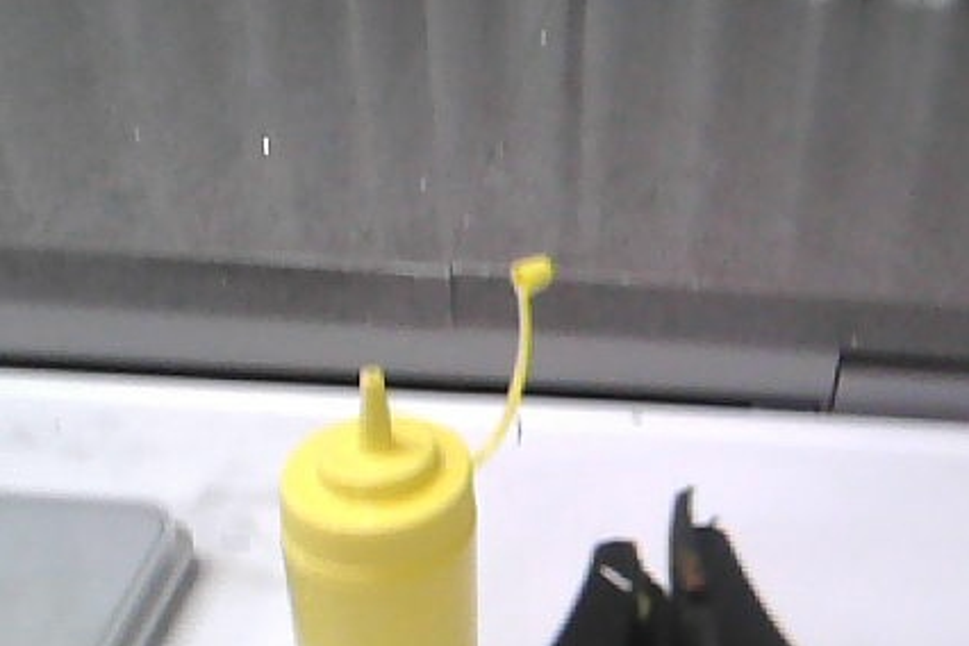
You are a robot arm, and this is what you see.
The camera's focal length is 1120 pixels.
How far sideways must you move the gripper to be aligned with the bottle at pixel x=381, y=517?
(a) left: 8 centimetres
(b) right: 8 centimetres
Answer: (a) left: 8 centimetres
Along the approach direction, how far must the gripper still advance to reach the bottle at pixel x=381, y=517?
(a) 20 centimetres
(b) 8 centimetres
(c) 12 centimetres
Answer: (a) 20 centimetres
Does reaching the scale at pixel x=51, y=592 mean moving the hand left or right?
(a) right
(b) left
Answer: (b) left
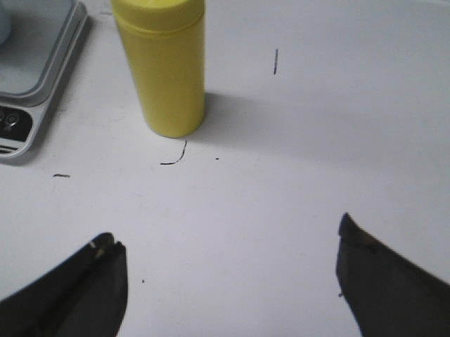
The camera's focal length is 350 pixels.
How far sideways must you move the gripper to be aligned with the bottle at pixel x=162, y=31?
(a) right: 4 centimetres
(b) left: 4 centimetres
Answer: (b) left: 4 centimetres
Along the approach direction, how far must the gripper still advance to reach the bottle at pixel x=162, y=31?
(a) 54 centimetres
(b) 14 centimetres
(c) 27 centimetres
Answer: (b) 14 centimetres
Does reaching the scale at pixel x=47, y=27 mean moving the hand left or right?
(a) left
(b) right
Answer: (a) left
